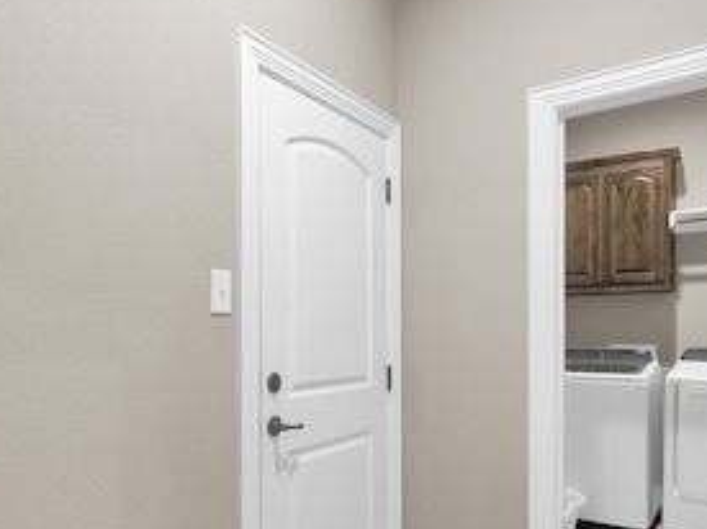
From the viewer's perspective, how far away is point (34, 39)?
47.3 inches

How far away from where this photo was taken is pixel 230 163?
1.67m

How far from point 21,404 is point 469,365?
1.69 metres

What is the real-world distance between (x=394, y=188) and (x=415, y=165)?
0.14 meters

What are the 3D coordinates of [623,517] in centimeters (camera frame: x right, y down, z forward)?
(153, 148, 331)

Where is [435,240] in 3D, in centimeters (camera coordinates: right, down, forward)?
(32, -8, 244)

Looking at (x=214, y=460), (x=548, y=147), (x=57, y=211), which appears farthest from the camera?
(x=548, y=147)

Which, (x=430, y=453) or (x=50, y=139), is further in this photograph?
(x=430, y=453)

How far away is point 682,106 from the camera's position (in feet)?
13.2

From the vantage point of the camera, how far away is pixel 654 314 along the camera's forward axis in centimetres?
397

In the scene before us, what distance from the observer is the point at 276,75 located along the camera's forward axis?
6.28ft

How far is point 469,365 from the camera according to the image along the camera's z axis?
2.31 meters

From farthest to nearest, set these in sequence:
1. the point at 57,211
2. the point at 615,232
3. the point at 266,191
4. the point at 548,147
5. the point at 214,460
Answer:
the point at 615,232
the point at 548,147
the point at 266,191
the point at 214,460
the point at 57,211

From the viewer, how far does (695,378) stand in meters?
3.25

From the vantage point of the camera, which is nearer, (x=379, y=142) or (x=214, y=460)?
(x=214, y=460)

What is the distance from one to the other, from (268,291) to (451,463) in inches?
44.5

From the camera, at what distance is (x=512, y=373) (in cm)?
222

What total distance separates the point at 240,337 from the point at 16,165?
0.74 m

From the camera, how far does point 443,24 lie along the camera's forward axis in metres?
2.56

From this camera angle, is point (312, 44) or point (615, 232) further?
point (615, 232)

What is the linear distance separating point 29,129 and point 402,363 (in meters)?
1.72

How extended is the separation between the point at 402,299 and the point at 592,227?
2.02 metres

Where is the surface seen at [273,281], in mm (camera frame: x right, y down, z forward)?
(-263, 64, 1797)
